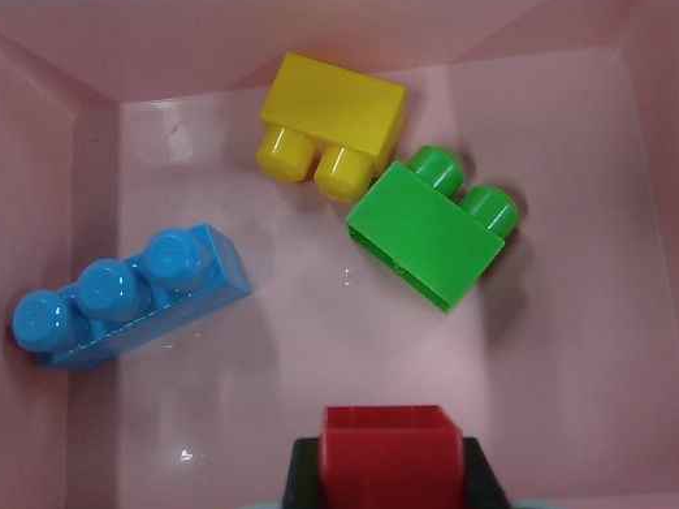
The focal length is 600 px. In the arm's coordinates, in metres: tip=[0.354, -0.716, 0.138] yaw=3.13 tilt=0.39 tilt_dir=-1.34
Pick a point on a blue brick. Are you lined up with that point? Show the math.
Blue brick: pixel (132, 301)
Spot straight below the gripper: (385, 474)
Gap right in the picture ≈ -0.108 m
Gap up in the picture ≈ 0.065 m
Picture right, in the arm's axes = (cos(yaw), sin(yaw)) = (cos(3.13), sin(3.13)) = (-1.000, 0.012)
Picture up, in the arm's axes = (-sin(yaw), cos(yaw)) = (-0.012, -1.000)
Move = gap right × picture right + gap up × picture up = -0.108 × (-1.000, 0.012) + 0.065 × (-0.012, -1.000) = (0.107, -0.066) m
Target = tip + move = (0.354, -0.716) + (0.107, -0.066) = (0.461, -0.782) m
Length of the move = √(0.107² + (-0.066)²) = 0.126 m
Lined up (within 0.02 m)? 0.126 ≥ 0.02, so no
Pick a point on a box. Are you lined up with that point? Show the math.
Box: pixel (94, 90)
Spot straight below the gripper: (385, 474)
Gap right in the picture ≈ -0.153 m
Gap up in the picture ≈ 0.187 m
Picture right, in the arm's axes = (cos(yaw), sin(yaw)) = (cos(3.13), sin(3.13)) = (-1.000, 0.012)
Picture up, in the arm's axes = (-sin(yaw), cos(yaw)) = (-0.012, -1.000)
Move = gap right × picture right + gap up × picture up = -0.153 × (-1.000, 0.012) + 0.187 × (-0.012, -1.000) = (0.151, -0.189) m
Target = tip + move = (0.354, -0.716) + (0.151, -0.189) = (0.505, -0.905) m
Length of the move = √(0.151² + (-0.189)²) = 0.242 m
Lined up (within 0.02 m)? 0.242 ≥ 0.02, so no
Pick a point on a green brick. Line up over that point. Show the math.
Green brick: pixel (437, 242)
Spot straight below the gripper: (385, 474)
Gap right in the picture ≈ 0.023 m
Gap up in the picture ≈ 0.090 m
Picture right, in the arm's axes = (cos(yaw), sin(yaw)) = (cos(3.13), sin(3.13)) = (-1.000, 0.012)
Picture up, in the arm's axes = (-sin(yaw), cos(yaw)) = (-0.012, -1.000)
Move = gap right × picture right + gap up × picture up = 0.023 × (-1.000, 0.012) + 0.090 × (-0.012, -1.000) = (-0.024, -0.090) m
Target = tip + move = (0.354, -0.716) + (-0.024, -0.090) = (0.330, -0.806) m
Length of the move = √((-0.024)² + (-0.090)²) = 0.093 m
Lined up before moving (within 0.02 m)? 0.093 ≥ 0.02, so no
